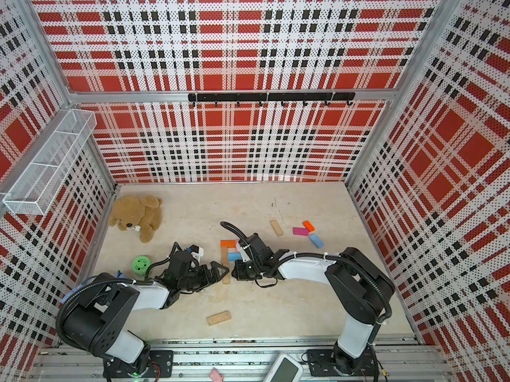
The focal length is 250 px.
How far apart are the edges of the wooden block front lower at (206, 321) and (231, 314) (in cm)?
8.3
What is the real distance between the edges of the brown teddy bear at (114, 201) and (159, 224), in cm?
22.3
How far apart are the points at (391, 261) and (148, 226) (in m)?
0.97
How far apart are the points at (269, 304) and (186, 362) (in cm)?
32.5
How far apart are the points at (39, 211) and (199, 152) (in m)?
0.68
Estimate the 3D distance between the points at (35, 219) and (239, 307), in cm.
70.8
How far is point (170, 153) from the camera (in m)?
1.14
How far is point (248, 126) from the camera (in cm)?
104.4
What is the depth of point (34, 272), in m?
0.76
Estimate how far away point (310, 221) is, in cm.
108.5
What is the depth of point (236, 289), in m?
0.90
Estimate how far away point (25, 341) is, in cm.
72.4
